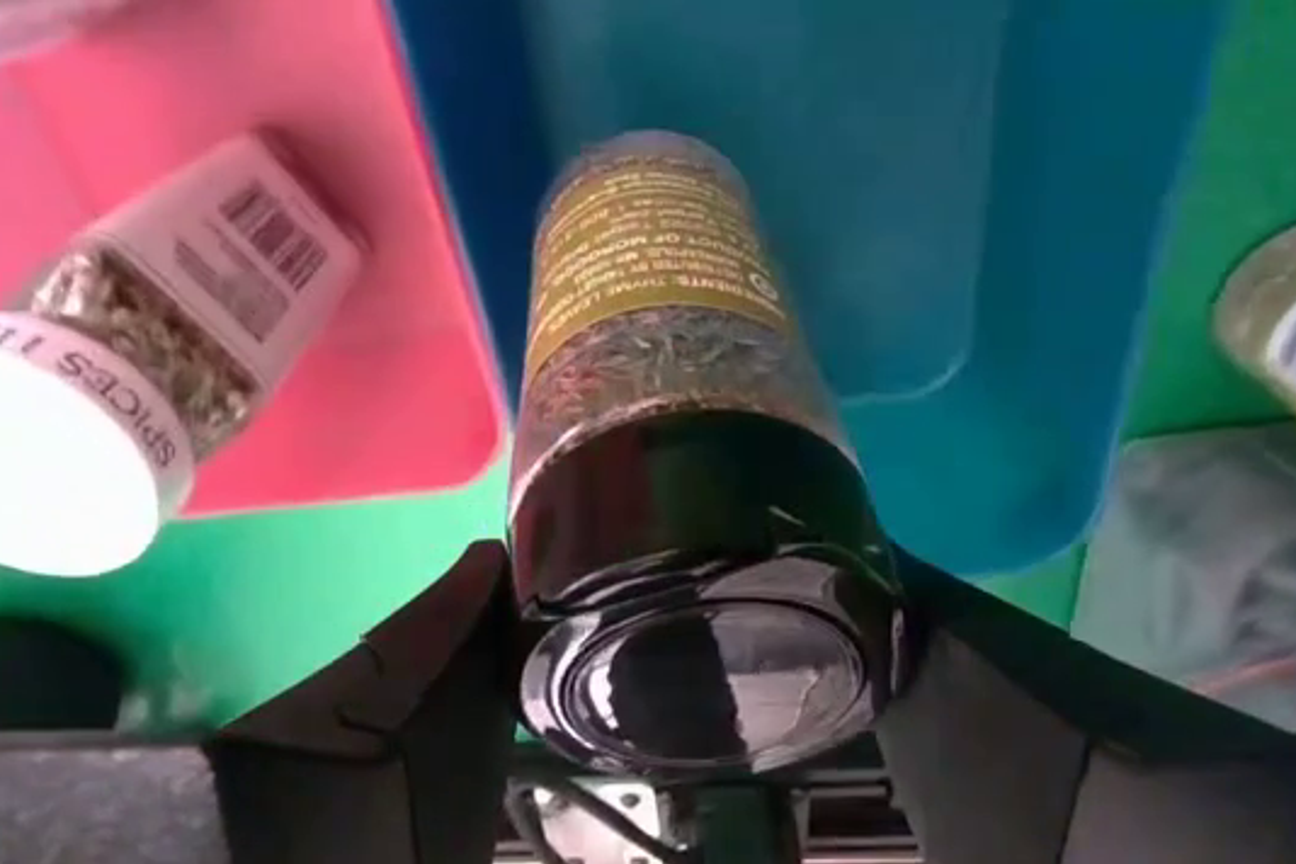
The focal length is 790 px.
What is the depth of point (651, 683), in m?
0.080
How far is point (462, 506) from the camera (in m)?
0.272
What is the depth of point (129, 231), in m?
0.136
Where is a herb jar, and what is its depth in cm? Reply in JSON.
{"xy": [40, 421], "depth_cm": 11.4}
